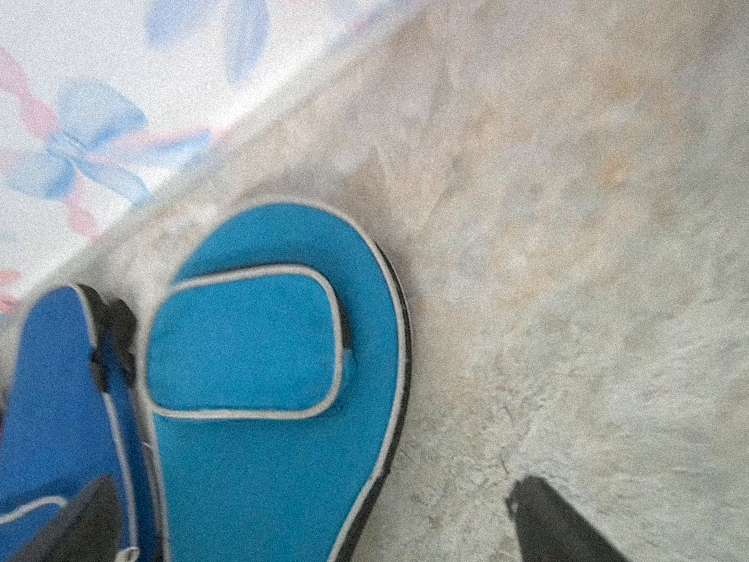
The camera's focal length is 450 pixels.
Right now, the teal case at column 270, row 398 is 14.6 centimeters from the gripper tips.
